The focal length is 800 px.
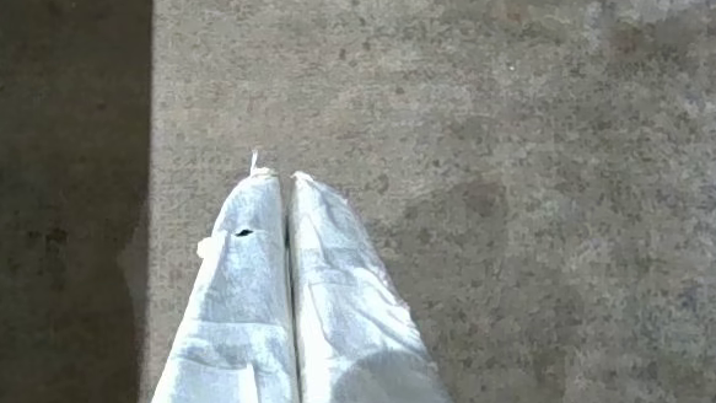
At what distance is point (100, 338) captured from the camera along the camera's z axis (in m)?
0.587

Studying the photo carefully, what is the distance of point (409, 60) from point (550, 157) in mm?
139

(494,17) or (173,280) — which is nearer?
(173,280)

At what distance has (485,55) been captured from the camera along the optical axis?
68.9 centimetres

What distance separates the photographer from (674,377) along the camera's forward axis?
68.8 centimetres

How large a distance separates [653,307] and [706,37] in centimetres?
23.1

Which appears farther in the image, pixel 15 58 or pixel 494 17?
pixel 494 17

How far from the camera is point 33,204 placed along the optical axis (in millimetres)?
589

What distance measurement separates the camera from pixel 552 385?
0.665 meters

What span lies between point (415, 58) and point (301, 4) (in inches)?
4.05

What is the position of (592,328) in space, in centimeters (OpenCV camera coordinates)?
(18.2, 10.3, 67.9)

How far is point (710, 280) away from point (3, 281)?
1.860 feet

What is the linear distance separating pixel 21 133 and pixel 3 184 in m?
0.043

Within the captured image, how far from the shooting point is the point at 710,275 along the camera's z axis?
0.706 meters

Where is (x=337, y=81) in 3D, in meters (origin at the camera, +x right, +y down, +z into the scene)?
(-0.020, -0.096, 0.659)

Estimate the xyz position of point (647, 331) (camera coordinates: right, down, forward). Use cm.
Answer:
(22.7, 10.6, 68.9)

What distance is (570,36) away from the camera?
0.708 meters

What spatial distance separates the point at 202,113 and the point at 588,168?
31.8 centimetres

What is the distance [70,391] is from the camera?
57.6cm

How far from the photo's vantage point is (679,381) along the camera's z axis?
68.9 centimetres
